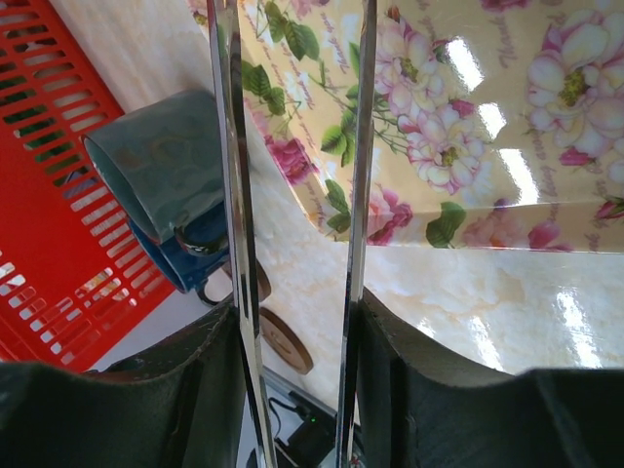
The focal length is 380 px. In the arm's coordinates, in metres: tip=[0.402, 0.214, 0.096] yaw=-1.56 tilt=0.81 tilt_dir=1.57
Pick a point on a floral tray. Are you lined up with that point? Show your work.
Floral tray: at (499, 153)
Spot straight below the gripper: (418, 197)
Error right in the picture ≈ 0.026 m
Error up in the picture ≈ 0.041 m
Picture right, in the arm's axes = (cos(yaw), sin(yaw)) = (cos(-1.56), sin(-1.56)) = (0.011, -1.000)
Picture up, in the arm's axes = (-sin(yaw), cos(yaw)) = (1.000, 0.011)
Move = error right × picture right + error up × picture up = 0.026 × (0.011, -1.000) + 0.041 × (1.000, 0.011) = (0.041, -0.026) m
Target = tip + move = (0.402, 0.214) + (0.041, -0.026) = (0.443, 0.188) m
Distance to move = √(0.041² + (-0.026)²) = 0.049 m
Lined up (within 0.02 m)? 0.049 ≥ 0.02, so no
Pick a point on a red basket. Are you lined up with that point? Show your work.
Red basket: at (79, 282)
Spot straight below the gripper: (418, 197)
Error right in the picture ≈ -0.274 m
Error up in the picture ≈ -0.219 m
Picture right, in the arm's axes = (cos(yaw), sin(yaw)) = (cos(-1.56), sin(-1.56)) = (0.011, -1.000)
Picture up, in the arm's axes = (-sin(yaw), cos(yaw)) = (1.000, 0.011)
Move = error right × picture right + error up × picture up = -0.274 × (0.011, -1.000) + (-0.219) × (1.000, 0.011) = (-0.222, 0.272) m
Target = tip + move = (0.402, 0.214) + (-0.222, 0.272) = (0.180, 0.486) m
Distance to move = √((-0.222)² + 0.272²) = 0.351 m
Lined up (within 0.02 m)? 0.351 ≥ 0.02, so no
